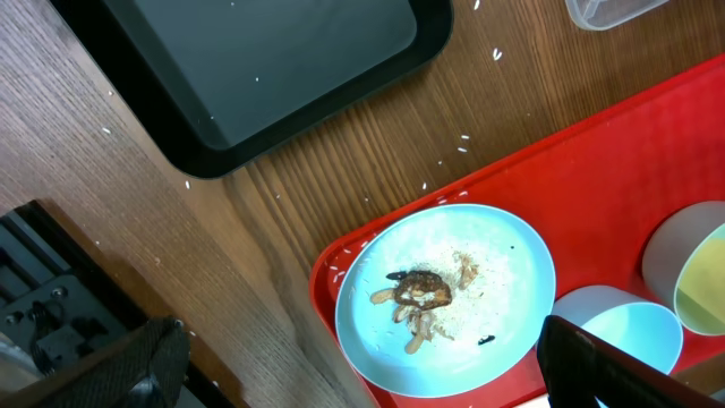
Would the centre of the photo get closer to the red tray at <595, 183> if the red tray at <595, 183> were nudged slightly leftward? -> Yes.
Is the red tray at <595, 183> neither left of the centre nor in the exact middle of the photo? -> Yes.
